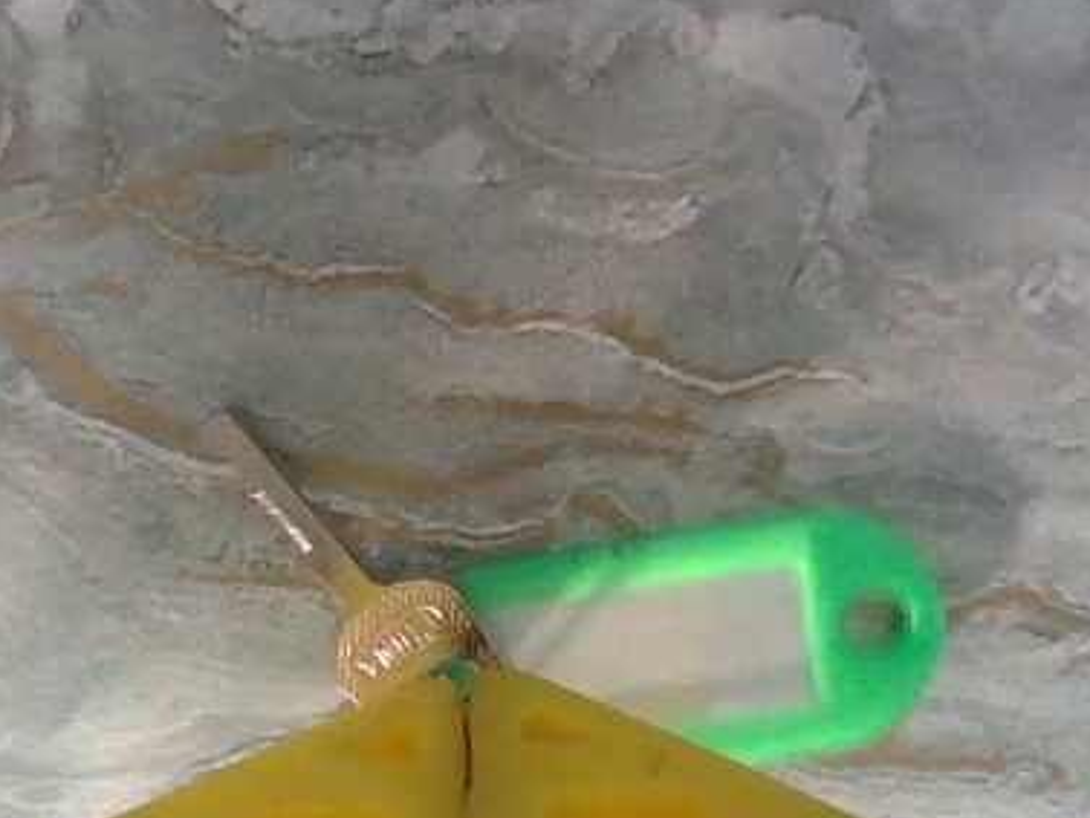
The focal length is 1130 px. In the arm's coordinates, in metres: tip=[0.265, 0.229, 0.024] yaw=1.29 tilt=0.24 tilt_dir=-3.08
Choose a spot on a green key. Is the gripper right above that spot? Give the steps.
Green key: at (741, 628)
Going straight down, the gripper lands at: (474, 686)
Offset right in the image ≈ 0.023 m
Offset up in the image ≈ 0.006 m
Image right, in the arm's axes = (cos(yaw), sin(yaw)) = (cos(1.29), sin(1.29)) = (0.277, 0.961)
Image up, in the arm's axes = (-sin(yaw), cos(yaw)) = (-0.961, 0.277)
Move = offset right × image right + offset up × image up = 0.023 × (0.277, 0.961) + 0.006 × (-0.961, 0.277) = (0.001, 0.024) m
New position = tip + move = (0.265, 0.229) + (0.001, 0.024) = (0.266, 0.253) m
Length of the move = √(0.001² + 0.024²) = 0.024 m
Lined up (within 0.02 m)? 0.024 ≥ 0.02, so no
